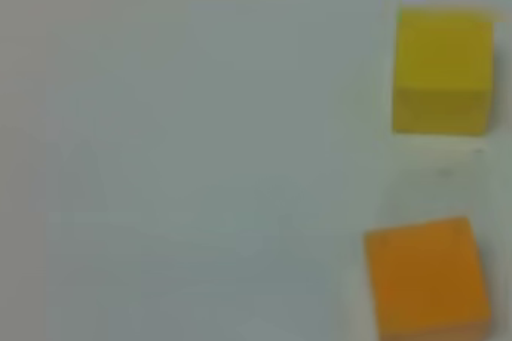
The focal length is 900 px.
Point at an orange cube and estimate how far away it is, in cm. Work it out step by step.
Position in the image: (428, 285)
Opposite edges: (373, 295), (484, 277)
Size in the image = √((484 − 373)² + (295 − 277)²) = 112 px
Physical size ≈ 4.1 cm
Distance from the camera = focal length × physical size / size in the image = 900 × 4.1 / 112 = 32.9 cm
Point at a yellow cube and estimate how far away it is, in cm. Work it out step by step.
Position in the image: (445, 71)
Opposite edges: (441, 133), (446, 8)
Size in the image = √((446 − 441)² + (133 − 8)²) = 125 px
Physical size ≈ 5.3 cm
Distance from the camera = focal length × physical size / size in the image = 900 × 5.3 / 125 = 38.2 cm
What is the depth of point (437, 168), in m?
0.388
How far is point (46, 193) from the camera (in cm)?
38.9
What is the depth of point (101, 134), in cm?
40.2
